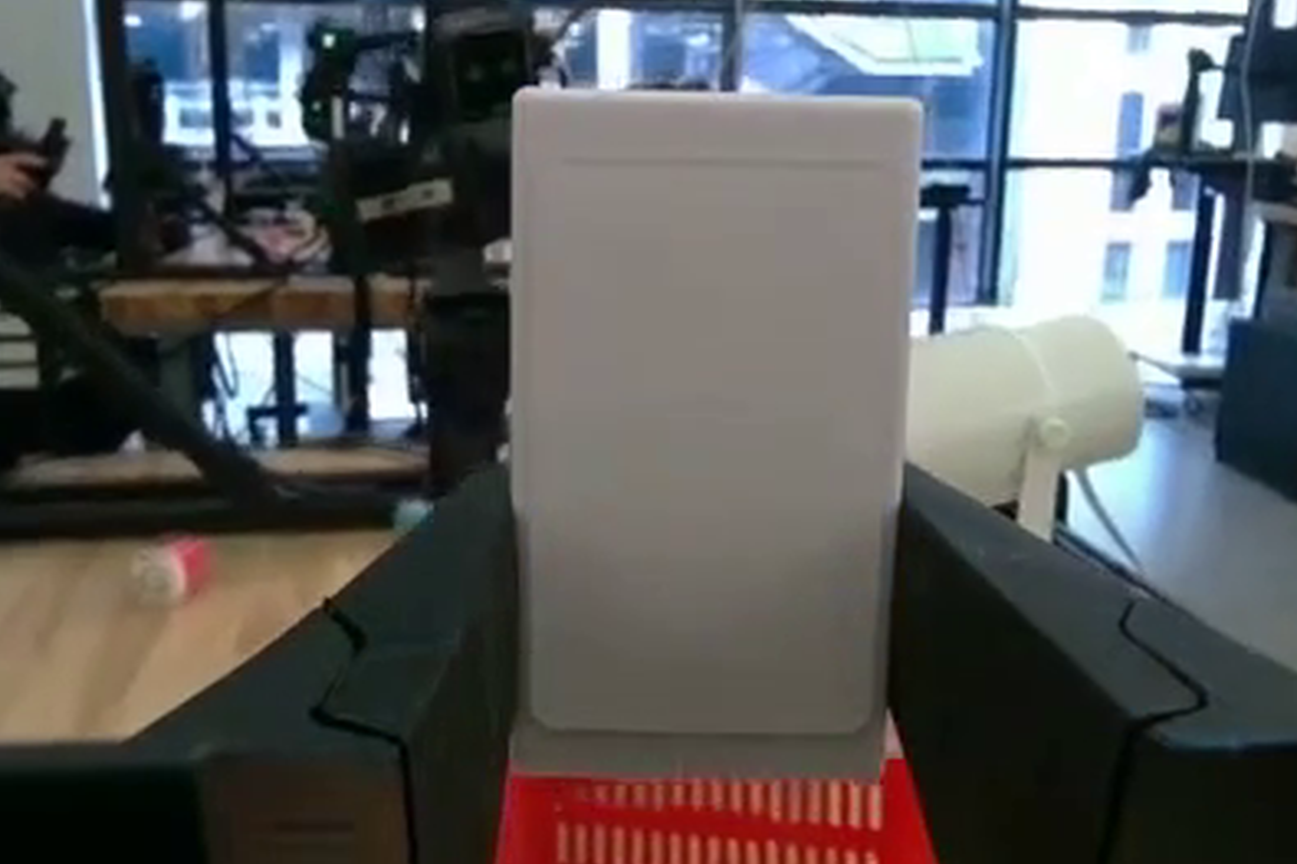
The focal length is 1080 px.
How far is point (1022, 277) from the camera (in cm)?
457.1
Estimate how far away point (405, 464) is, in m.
0.819
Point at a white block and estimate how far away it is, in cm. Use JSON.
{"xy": [717, 208], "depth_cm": 9.3}
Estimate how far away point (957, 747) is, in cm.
8.1
